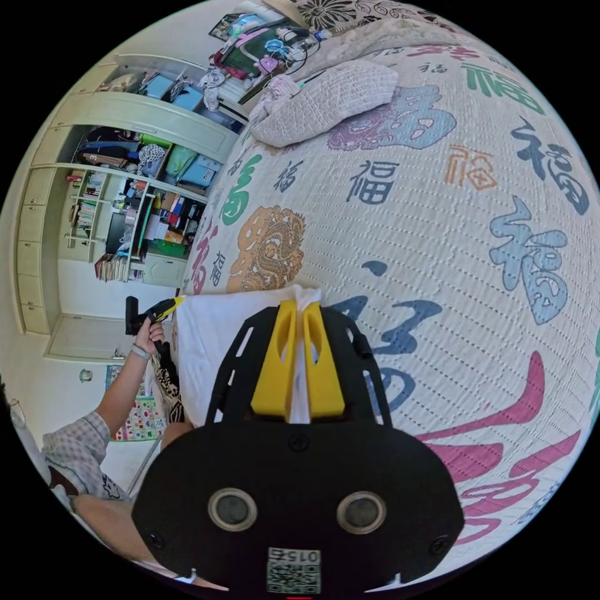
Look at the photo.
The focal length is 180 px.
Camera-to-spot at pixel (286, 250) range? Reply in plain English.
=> Estimated at 7.8 inches.
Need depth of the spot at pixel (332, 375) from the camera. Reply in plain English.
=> Its depth is about 2.7 inches.
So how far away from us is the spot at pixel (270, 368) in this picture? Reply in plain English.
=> It's 2.8 inches away.
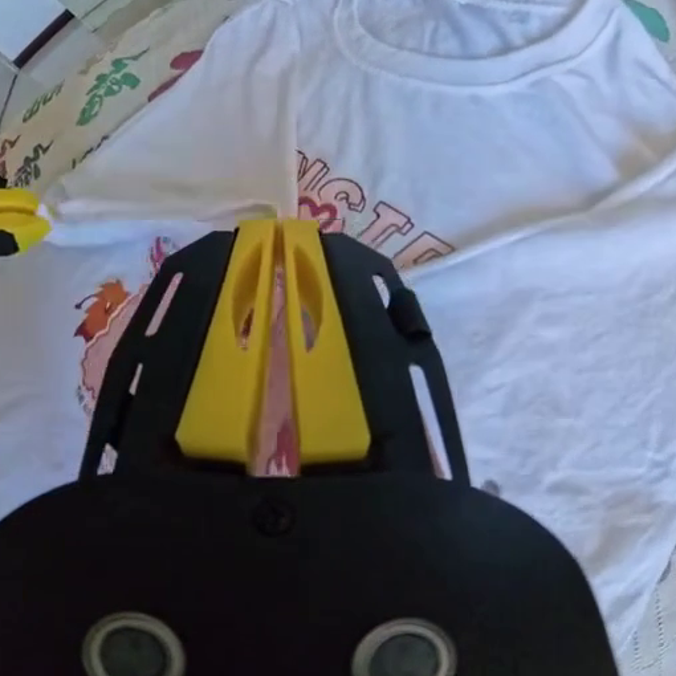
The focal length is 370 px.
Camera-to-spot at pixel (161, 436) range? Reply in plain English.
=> Estimated at 2.5 inches.
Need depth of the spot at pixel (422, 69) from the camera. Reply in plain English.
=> Its depth is about 6.5 inches.
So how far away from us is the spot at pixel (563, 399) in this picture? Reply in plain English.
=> It's 5.2 inches away.
